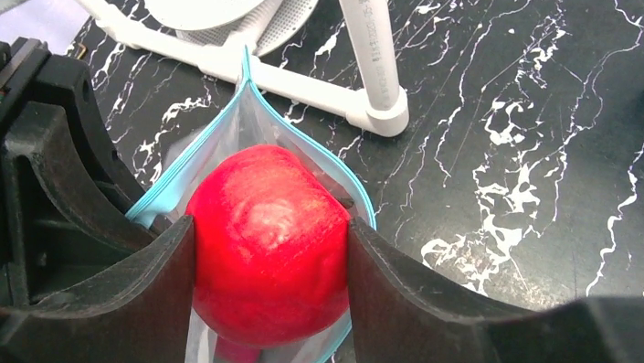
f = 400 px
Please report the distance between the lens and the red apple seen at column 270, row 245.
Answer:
Roughly 12.7 centimetres.
